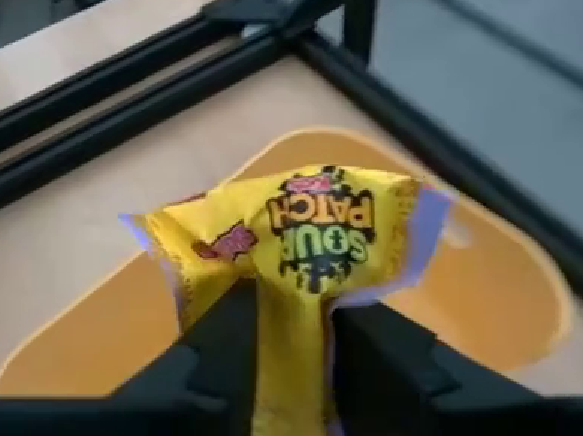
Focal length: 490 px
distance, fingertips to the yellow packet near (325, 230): 2.8 centimetres.
